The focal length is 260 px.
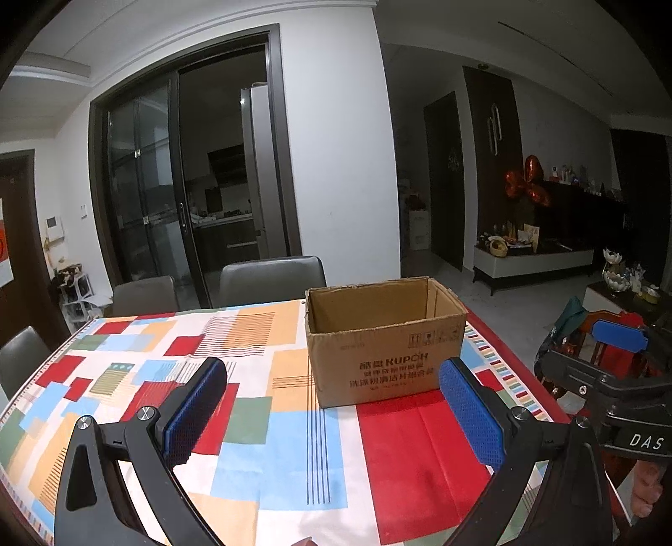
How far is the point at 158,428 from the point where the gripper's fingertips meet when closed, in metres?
0.091

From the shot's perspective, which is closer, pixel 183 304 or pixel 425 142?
pixel 183 304

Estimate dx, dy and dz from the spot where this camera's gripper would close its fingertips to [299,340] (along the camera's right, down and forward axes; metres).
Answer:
(-0.077, 0.093, 0.452)

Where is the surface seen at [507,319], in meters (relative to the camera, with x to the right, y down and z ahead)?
(1.424, 0.280, 1.749)

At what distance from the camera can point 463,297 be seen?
86.78 inches

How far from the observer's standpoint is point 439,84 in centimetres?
220.5

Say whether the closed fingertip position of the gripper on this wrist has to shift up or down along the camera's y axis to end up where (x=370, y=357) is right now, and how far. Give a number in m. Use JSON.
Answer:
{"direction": "down", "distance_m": 0.065}

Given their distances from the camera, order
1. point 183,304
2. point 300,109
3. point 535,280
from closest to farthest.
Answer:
point 300,109 → point 183,304 → point 535,280

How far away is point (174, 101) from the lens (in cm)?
115.0

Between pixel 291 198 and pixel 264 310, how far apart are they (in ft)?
2.871

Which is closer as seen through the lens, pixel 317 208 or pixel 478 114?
pixel 317 208

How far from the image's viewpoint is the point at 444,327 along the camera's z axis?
1.098 ft

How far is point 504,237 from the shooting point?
2116 millimetres

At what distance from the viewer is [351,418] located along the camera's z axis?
362 millimetres

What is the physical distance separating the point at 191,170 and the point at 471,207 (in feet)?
12.234

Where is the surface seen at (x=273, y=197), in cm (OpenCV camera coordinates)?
(-36.8, -54.7, 151.3)

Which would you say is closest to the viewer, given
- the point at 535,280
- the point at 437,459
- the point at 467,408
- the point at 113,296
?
the point at 467,408

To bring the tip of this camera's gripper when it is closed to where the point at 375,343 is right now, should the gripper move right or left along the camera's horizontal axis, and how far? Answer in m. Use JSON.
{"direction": "right", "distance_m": 0.057}

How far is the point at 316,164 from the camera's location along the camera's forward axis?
133.5cm

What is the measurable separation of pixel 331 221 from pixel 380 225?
0.294 metres

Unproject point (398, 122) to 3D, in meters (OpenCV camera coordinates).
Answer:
(0.964, -2.385, 3.142)

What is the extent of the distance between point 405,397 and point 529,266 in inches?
98.99

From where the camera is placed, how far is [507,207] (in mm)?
2156

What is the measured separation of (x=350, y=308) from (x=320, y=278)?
0.378 meters

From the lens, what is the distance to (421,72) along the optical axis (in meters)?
2.178

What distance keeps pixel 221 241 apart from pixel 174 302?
9.313 ft

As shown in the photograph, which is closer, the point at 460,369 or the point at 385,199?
the point at 460,369
